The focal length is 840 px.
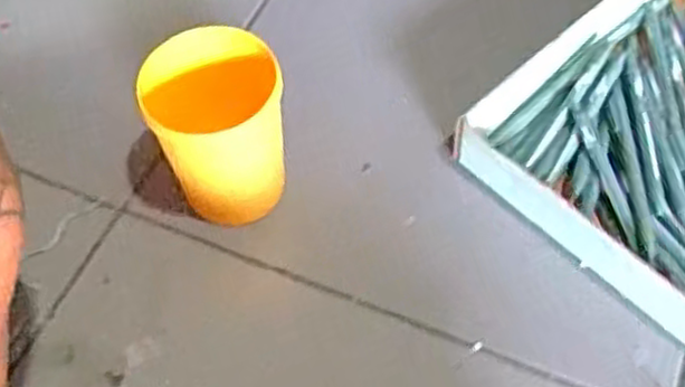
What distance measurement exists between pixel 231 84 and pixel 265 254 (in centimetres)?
12.6

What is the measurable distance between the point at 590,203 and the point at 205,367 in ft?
0.94

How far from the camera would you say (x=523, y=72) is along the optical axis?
61.2 cm

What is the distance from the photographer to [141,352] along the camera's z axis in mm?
561

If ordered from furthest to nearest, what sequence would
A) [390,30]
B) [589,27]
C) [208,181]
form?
[390,30] → [589,27] → [208,181]

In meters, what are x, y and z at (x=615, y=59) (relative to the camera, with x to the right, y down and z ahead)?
(0.205, -0.100, 0.623)

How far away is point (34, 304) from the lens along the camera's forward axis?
22.70 inches

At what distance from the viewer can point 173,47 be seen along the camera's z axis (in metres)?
0.54

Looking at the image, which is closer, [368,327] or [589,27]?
[368,327]

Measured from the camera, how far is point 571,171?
590 millimetres

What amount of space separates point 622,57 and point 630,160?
0.09m

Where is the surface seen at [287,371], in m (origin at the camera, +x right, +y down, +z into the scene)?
(-0.036, 0.117, 0.552)

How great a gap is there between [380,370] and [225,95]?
205 millimetres

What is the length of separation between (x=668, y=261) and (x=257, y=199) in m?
0.28

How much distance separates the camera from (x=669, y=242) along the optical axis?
548 mm

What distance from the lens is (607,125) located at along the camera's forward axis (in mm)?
597

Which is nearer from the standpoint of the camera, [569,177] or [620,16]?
[569,177]

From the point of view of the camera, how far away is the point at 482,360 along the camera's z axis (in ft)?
1.79

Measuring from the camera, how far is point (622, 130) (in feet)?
1.95

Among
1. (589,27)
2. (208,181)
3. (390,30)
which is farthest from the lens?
(390,30)

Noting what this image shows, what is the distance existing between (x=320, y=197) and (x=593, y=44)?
24.1cm

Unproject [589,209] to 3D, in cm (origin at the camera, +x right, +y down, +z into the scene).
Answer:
(17.2, 1.1, 57.8)

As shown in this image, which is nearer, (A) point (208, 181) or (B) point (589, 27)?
(A) point (208, 181)
